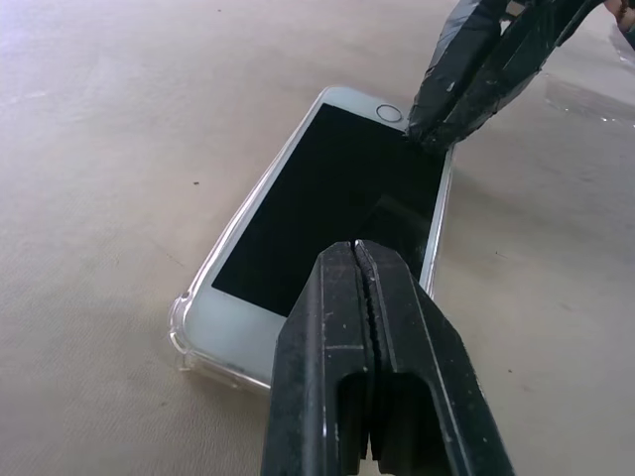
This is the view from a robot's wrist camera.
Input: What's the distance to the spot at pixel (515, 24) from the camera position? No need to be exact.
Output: ~12 cm
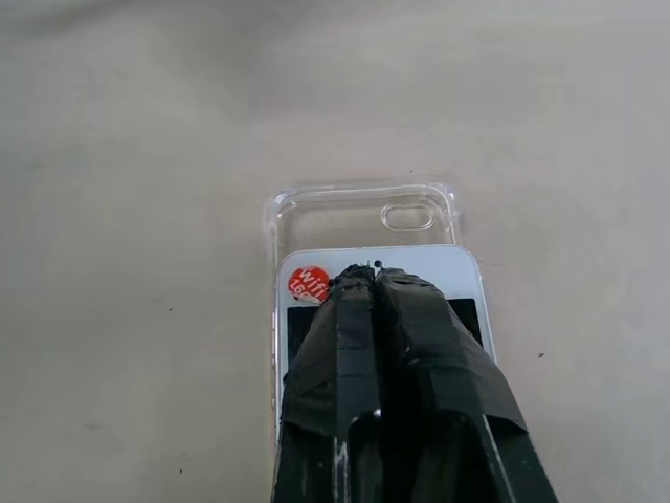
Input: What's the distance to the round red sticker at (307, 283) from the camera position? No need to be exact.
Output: ~11 cm
